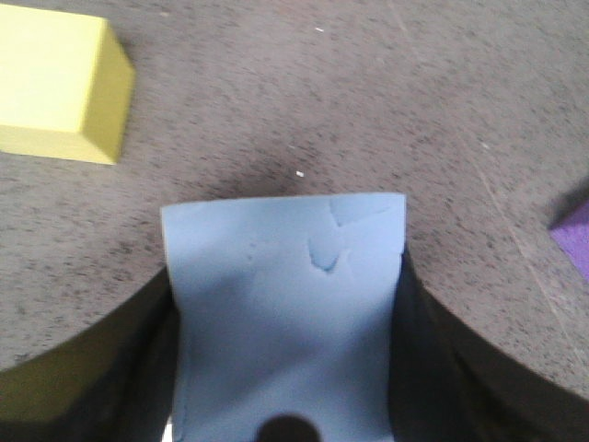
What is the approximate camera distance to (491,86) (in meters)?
0.30

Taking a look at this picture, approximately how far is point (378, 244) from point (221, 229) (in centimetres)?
3.6

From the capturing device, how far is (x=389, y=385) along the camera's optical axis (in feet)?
0.35

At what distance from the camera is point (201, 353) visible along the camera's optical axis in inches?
4.04

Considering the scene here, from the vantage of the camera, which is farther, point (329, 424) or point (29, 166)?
point (29, 166)

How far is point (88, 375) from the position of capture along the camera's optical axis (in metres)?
0.07

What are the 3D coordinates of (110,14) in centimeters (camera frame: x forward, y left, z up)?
(28.6, 11.6, 11.7)

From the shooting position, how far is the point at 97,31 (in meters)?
0.22

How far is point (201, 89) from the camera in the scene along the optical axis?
0.926ft

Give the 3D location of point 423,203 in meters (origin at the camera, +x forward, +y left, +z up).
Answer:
(0.282, -0.080, -0.002)

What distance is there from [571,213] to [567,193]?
0.042 ft

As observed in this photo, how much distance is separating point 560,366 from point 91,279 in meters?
0.28

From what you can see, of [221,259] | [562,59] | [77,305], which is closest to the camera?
[221,259]

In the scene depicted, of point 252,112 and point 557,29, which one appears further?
point 557,29

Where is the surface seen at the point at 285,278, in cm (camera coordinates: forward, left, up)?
(10.3, 0.2, -1.8)

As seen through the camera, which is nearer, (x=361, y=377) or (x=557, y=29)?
(x=361, y=377)

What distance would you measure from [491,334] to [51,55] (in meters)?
0.28

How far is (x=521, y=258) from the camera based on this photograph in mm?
281

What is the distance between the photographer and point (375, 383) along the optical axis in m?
0.11

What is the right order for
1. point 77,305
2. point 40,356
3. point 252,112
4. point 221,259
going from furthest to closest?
1. point 252,112
2. point 77,305
3. point 221,259
4. point 40,356

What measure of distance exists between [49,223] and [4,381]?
21.6cm

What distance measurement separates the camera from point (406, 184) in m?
0.28

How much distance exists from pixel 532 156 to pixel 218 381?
26.6 centimetres
